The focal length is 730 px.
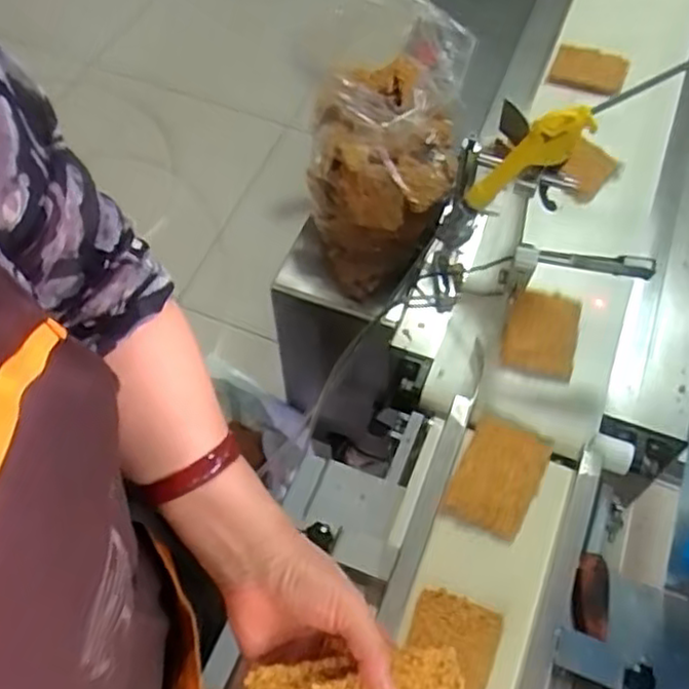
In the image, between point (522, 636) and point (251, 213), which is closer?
point (522, 636)

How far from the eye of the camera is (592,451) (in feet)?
2.11

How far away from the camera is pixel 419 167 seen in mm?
801

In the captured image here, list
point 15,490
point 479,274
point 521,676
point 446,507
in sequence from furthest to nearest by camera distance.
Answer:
point 479,274 > point 446,507 > point 521,676 > point 15,490

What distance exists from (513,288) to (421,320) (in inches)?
3.96

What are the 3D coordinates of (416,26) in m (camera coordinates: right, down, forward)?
(0.077, -0.343, 0.789)

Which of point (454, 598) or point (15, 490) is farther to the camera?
point (454, 598)

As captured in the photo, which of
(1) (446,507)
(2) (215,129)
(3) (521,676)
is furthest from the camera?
(2) (215,129)

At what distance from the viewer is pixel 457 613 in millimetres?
580

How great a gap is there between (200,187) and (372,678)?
60.61 inches

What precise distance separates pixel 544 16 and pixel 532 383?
2.035ft

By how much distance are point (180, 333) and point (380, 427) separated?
2.087 feet

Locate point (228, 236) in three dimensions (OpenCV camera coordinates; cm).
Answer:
(-28.3, -26.3, 178.1)

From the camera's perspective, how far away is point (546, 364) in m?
0.70

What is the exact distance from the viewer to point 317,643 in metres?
0.48

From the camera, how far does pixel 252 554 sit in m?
0.45

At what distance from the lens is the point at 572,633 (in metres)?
0.56

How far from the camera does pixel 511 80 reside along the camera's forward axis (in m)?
1.11

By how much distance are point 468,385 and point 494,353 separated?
0.05m

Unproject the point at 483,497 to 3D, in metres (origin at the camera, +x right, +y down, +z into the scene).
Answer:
(0.120, 0.133, 0.633)

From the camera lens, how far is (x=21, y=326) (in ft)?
0.71

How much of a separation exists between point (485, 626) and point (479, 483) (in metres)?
0.12
